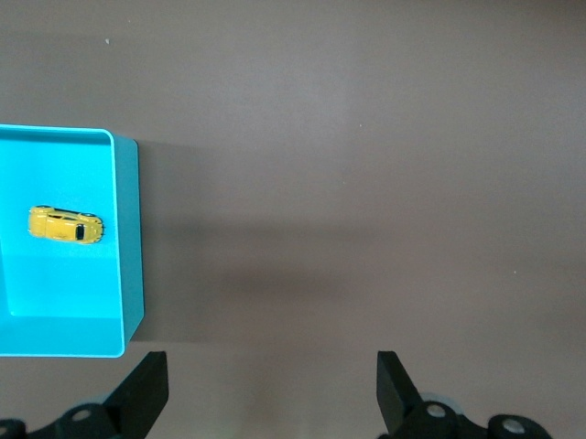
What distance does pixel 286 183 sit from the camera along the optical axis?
0.567 meters

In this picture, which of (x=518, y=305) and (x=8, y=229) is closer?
(x=8, y=229)

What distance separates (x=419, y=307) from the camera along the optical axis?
2.036ft

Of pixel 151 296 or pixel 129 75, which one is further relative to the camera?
pixel 151 296

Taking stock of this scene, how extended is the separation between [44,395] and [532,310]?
889 mm

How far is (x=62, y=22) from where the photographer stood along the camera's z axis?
0.510 m

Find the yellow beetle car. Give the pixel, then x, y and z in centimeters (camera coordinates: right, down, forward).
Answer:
[64,225], at (-34.2, 0.3, 52.1)

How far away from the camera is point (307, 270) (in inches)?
23.58

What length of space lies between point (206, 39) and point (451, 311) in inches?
23.60

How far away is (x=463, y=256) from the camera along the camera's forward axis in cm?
60.4

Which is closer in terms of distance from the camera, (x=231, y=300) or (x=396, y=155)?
(x=396, y=155)

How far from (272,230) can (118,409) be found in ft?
1.549

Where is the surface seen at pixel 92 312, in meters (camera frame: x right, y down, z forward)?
(-0.348, 0.153, 0.604)

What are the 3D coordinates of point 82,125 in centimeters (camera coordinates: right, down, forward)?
(-32.7, -15.0, 54.0)

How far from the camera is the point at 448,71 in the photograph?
0.540m

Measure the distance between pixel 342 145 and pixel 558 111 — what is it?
13.64 inches

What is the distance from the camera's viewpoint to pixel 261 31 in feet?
1.706

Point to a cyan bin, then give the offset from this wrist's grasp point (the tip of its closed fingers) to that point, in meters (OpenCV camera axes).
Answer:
(129, 238), offset (-0.234, -0.041, 0.355)

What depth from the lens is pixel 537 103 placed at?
0.554 meters
